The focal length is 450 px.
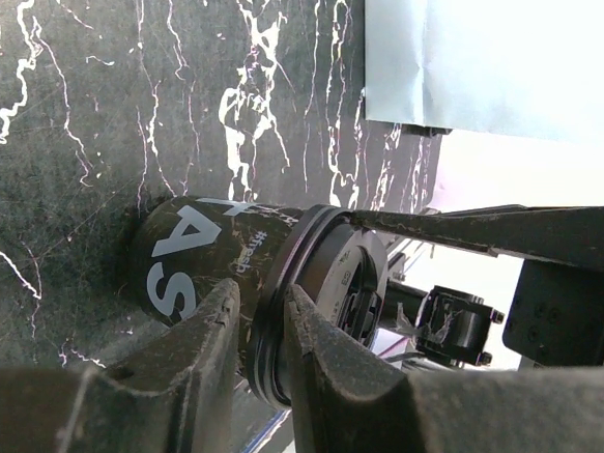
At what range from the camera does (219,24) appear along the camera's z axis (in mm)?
231

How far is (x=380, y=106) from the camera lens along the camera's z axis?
416 millimetres

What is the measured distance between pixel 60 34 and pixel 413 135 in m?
0.488

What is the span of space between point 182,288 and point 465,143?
66.6 centimetres

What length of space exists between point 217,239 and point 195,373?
4.29 inches

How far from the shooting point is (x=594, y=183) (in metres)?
0.685

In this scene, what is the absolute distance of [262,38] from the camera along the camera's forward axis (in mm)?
266

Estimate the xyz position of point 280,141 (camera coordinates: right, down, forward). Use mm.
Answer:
(-16, -58, 309)

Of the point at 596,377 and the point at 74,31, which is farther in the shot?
the point at 74,31

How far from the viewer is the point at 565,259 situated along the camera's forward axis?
0.139 m

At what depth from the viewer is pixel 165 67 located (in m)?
0.206

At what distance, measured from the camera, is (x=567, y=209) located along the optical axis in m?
0.142

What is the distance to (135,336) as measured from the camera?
0.747 ft

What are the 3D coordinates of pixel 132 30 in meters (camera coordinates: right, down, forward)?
(-0.072, -0.083, 0.186)

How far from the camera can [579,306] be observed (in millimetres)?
167

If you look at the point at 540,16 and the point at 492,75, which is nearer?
the point at 540,16

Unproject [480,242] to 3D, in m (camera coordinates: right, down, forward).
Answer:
(0.059, 0.005, 0.155)

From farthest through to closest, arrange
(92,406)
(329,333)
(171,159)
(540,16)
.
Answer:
(540,16), (171,159), (329,333), (92,406)

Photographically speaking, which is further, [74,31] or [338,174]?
[338,174]

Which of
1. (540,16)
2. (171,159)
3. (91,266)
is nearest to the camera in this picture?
(91,266)

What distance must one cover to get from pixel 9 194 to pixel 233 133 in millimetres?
133

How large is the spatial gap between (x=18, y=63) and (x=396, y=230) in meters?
0.148

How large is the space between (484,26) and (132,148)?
273mm
